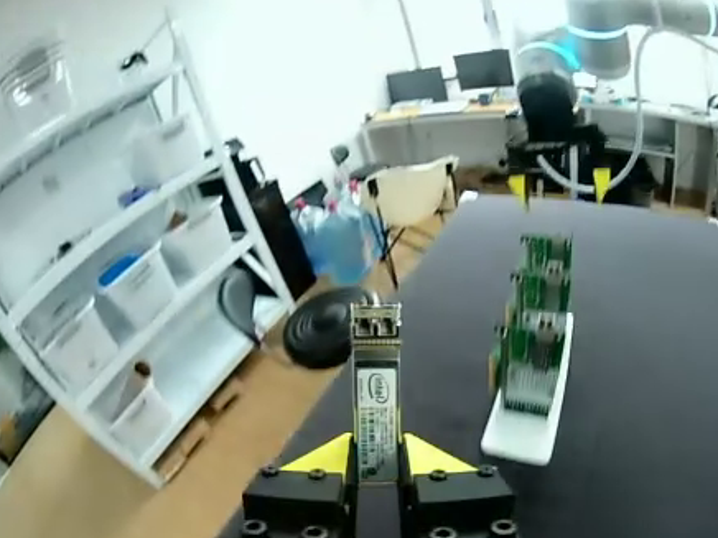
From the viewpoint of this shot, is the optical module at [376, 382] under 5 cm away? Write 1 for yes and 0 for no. 0
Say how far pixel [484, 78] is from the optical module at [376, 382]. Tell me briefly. I'd say 301.9 cm.
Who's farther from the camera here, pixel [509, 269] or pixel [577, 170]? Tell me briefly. Pixel [577, 170] is deeper.
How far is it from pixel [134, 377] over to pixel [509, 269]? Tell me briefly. 134.7 cm
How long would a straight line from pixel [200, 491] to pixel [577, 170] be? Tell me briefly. Best guess: 286.1 cm.
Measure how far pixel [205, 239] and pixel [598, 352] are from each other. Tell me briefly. About 142.0 cm apart.
